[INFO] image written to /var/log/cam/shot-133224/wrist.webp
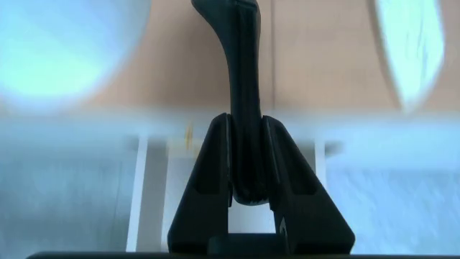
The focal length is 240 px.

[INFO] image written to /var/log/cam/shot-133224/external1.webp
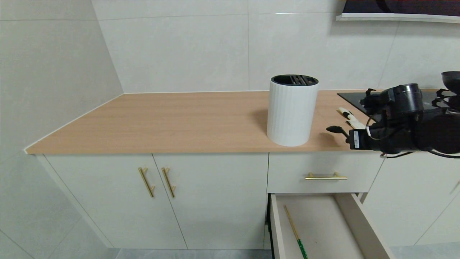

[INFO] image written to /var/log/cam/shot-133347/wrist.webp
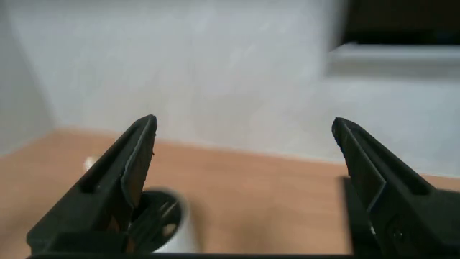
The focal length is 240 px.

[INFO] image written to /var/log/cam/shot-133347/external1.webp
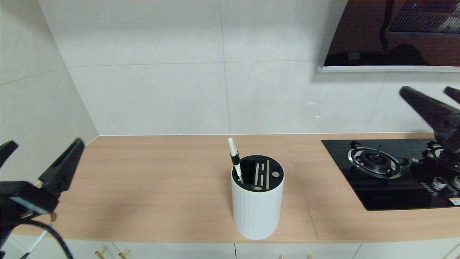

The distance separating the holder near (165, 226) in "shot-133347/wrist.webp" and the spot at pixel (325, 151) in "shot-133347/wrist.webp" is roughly 23.2 inches.
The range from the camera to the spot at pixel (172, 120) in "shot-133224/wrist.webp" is 6.9 inches.
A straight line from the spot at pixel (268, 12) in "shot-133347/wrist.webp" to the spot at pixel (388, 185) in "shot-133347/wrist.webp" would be 25.3 inches long.
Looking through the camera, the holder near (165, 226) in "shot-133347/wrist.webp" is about 14.9 inches away.
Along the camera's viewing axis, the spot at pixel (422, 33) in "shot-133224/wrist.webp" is 7.2 inches out.
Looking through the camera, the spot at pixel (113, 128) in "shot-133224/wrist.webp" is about 7.2 inches away.
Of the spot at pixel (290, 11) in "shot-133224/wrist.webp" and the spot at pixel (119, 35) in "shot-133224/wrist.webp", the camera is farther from the spot at pixel (290, 11) in "shot-133224/wrist.webp".
